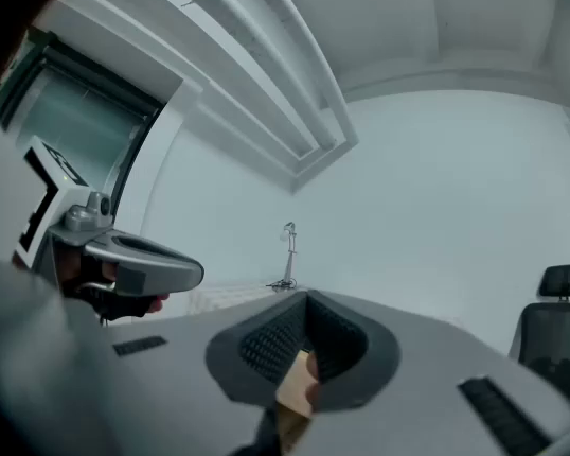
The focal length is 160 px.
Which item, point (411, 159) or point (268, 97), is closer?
point (411, 159)

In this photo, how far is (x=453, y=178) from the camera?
0.56 metres

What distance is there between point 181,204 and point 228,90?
732 millimetres

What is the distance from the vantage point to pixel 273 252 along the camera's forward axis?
1170 millimetres

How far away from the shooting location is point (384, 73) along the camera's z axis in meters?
0.90

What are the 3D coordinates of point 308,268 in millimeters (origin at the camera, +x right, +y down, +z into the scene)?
(159, 280, 1068)

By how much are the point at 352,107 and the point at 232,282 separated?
1.62 m

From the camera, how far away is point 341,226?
971mm

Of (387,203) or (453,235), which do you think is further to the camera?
(387,203)

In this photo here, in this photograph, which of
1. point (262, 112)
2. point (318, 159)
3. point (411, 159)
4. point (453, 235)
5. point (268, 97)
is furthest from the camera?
point (318, 159)

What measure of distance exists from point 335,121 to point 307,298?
147.0 centimetres

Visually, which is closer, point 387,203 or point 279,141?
point 387,203

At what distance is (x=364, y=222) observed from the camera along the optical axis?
87.7cm

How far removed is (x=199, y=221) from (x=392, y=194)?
3.535 ft

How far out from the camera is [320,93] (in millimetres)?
1246

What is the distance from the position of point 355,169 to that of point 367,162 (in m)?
0.09

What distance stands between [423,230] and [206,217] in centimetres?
114.9

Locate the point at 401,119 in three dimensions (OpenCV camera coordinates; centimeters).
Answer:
(79.8, -75.8, 79.0)

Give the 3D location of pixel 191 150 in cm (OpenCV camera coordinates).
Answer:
(-49.0, -38.5, 71.5)

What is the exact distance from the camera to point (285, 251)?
4.126ft

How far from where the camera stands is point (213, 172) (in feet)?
2.68

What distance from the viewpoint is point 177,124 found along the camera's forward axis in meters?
0.61

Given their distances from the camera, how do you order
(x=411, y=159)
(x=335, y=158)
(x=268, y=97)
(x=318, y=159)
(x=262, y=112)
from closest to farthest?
(x=411, y=159) → (x=268, y=97) → (x=262, y=112) → (x=335, y=158) → (x=318, y=159)
